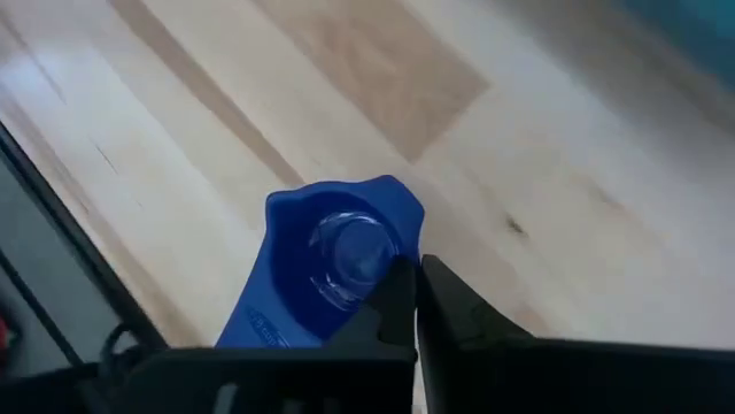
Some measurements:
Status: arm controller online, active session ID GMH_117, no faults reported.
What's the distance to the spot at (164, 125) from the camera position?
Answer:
~20.2 centimetres.
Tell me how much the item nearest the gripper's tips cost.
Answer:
Can't tell from the photo.
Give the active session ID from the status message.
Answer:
GMH_117
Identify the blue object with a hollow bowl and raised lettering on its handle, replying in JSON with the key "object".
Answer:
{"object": "measuring cup"}
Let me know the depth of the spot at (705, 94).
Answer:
~12.3 centimetres.
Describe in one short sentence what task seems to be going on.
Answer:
A gripper seems to be picking up or placing a blue measuring cup on a wooden surface.
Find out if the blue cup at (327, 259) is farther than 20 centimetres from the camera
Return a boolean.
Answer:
False
